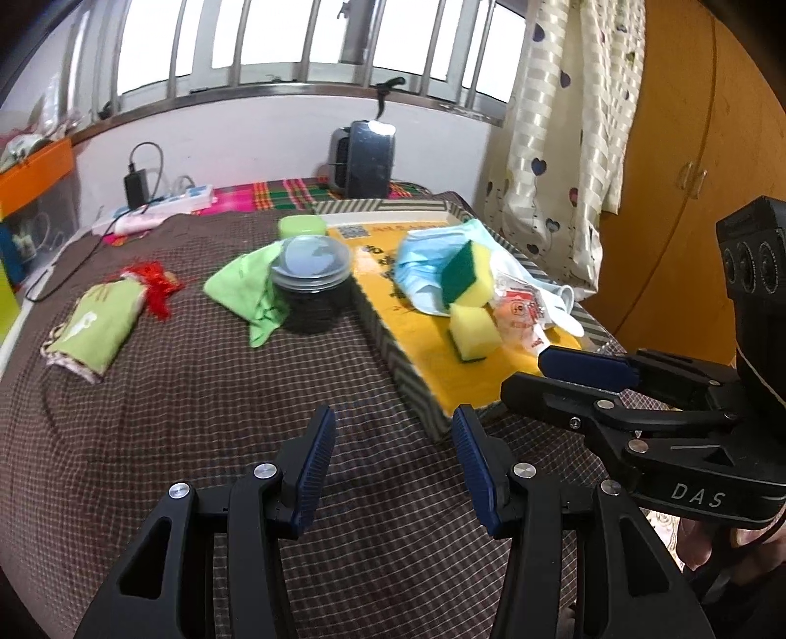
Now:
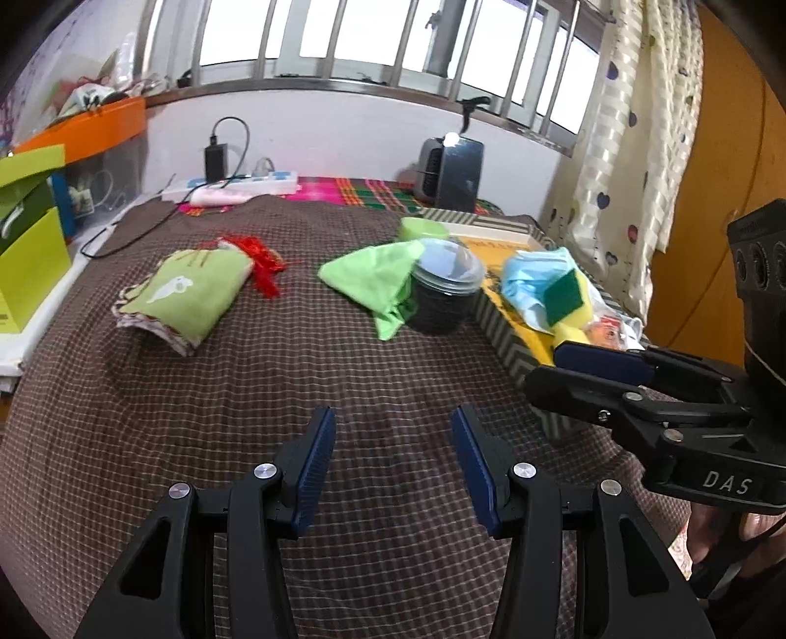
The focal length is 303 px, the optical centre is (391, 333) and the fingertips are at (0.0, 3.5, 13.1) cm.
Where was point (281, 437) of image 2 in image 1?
[157, 450]
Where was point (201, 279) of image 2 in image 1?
[104, 312]
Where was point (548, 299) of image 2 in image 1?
[445, 278]
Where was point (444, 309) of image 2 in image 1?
[313, 307]
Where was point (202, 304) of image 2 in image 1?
[103, 335]
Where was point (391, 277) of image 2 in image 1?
[254, 283]
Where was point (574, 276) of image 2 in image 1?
[469, 250]
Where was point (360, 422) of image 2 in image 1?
[221, 432]
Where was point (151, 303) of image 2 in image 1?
[66, 340]
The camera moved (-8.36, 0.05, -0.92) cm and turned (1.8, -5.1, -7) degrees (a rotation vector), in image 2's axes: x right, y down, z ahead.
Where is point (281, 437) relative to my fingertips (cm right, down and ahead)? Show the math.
Match in image 1: (157, 450)
Lens distortion: too large to triangulate
Depth by eye: about 16.5 cm
Right of the camera: about -6.6 cm
Down from the camera: about 6.2 cm
Offset = (right, down, depth) - fingertips = (-6.6, 6.2, 16.5) - (0.0, 3.5, 13.1) = (-6.6, 2.7, 3.4) cm
If I closed now, would that point be between the fingertips? no
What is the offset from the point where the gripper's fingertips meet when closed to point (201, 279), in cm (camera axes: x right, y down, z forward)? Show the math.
Match in image 1: (104, 312)
Lens distortion: too large to triangulate
Depth by eye: about 21.0 cm
Right of the camera: about -15.6 cm
Down from the camera: about -4.5 cm
Offset = (right, down, depth) - fingertips = (-15.6, -4.5, 21.0) - (0.0, 3.5, 13.1) = (-15.6, -8.0, 7.9) cm
If I closed now, would that point be between the fingertips? no
